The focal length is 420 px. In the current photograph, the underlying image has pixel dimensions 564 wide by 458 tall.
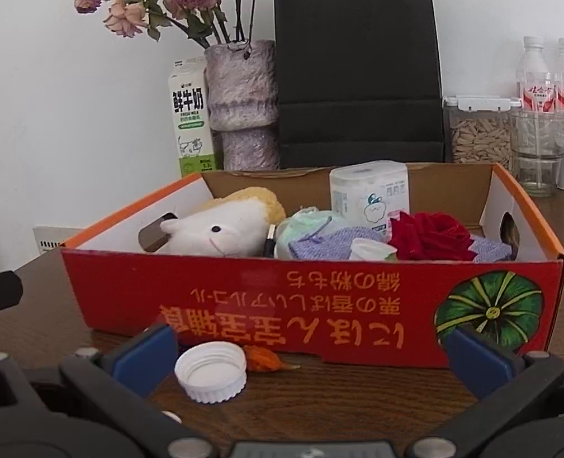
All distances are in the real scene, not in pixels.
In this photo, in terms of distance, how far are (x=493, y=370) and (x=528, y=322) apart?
121mm

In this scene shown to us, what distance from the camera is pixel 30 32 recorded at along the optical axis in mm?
957

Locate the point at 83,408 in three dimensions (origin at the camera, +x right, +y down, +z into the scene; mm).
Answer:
(-42, 37, 74)

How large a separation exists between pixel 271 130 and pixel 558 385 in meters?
0.659

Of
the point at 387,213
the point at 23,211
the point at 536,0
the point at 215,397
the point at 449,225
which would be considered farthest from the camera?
the point at 23,211

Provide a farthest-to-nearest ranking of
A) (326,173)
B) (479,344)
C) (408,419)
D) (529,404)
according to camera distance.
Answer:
1. (326,173)
2. (408,419)
3. (479,344)
4. (529,404)

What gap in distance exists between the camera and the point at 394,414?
0.624ft

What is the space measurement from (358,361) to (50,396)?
18.3cm

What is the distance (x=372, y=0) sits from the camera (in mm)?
529

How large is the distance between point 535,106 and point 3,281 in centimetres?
65.7

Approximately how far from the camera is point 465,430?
5.8cm

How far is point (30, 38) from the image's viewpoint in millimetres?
963

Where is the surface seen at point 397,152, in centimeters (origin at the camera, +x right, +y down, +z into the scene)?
(16.8, -11.2, 58.5)

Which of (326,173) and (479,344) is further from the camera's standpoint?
(326,173)

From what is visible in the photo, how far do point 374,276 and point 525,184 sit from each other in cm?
40.4

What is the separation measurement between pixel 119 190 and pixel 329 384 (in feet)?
2.973

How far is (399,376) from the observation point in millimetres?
216

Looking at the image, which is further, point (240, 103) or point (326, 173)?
point (240, 103)

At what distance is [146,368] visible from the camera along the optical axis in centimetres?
10.7

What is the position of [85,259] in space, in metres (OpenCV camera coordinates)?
(-0.136, 0.021, 0.265)

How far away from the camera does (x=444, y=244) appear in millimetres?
222

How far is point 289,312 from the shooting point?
0.743 feet
